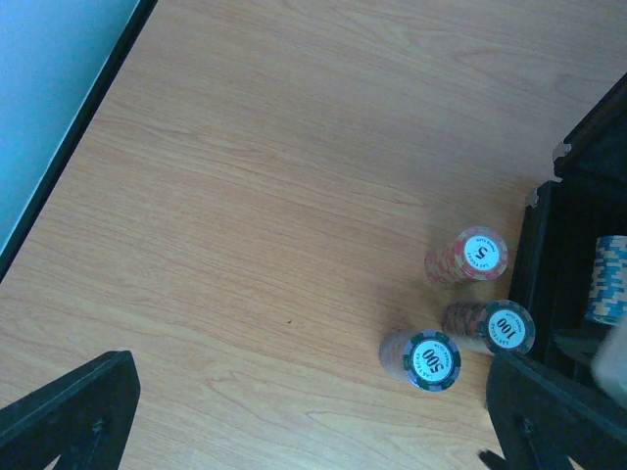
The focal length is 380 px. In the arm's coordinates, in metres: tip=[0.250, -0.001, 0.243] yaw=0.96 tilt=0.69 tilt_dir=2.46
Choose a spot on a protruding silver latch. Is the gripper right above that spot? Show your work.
Protruding silver latch: at (562, 149)
Where the gripper would land: (297, 349)
Offset right in the picture ≈ 0.224 m
Offset up in the picture ≈ 0.163 m
Picture right, in the arm's axes = (cos(yaw), sin(yaw)) = (cos(0.96), sin(0.96)) = (0.574, 0.819)
Picture up, in the arm's axes = (-sin(yaw), cos(yaw)) = (-0.819, 0.574)
Move = offset right × picture right + offset up × picture up = 0.224 × (0.574, 0.819) + 0.163 × (-0.819, 0.574) = (-0.005, 0.277) m
Goal = tip + move = (0.250, -0.001) + (-0.005, 0.277) = (0.245, 0.276) m
Length of the move = √((-0.005)² + 0.277²) = 0.277 m
Lined up (within 0.02 m)? 0.277 ≥ 0.02, so no
